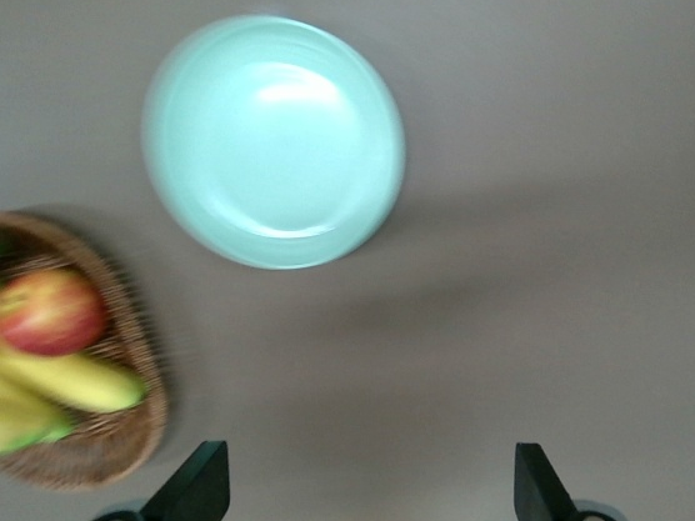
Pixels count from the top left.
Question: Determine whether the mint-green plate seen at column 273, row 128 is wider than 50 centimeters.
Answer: no

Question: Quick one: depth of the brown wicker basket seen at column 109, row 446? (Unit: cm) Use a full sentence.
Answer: Relative to the camera, the brown wicker basket seen at column 109, row 446 sits at a depth of 48.2 centimeters.

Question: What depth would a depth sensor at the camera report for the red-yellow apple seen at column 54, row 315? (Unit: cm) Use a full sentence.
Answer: The distance from the camera to the red-yellow apple seen at column 54, row 315 is 38.9 centimeters.

